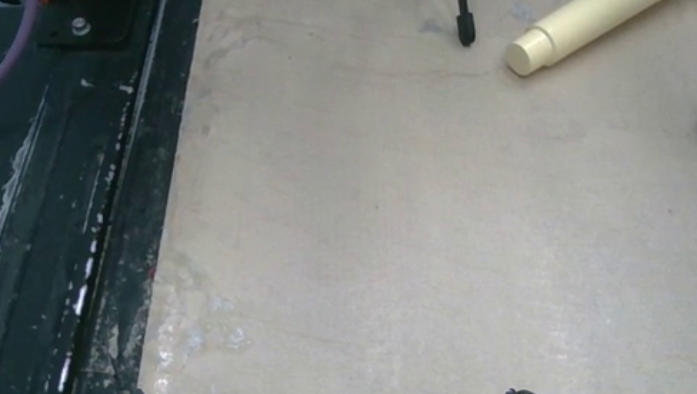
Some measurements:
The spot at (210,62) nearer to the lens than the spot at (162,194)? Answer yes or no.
No
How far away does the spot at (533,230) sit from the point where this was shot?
0.379 m
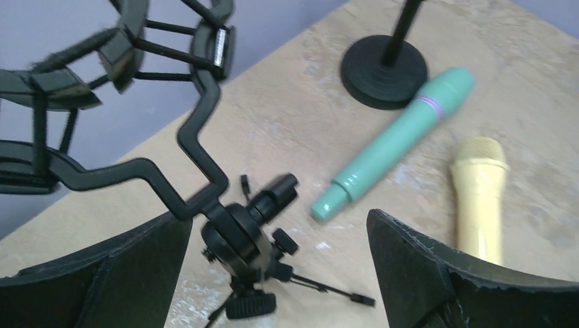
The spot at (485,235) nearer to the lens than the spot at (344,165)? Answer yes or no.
Yes
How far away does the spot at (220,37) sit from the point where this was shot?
0.099 m
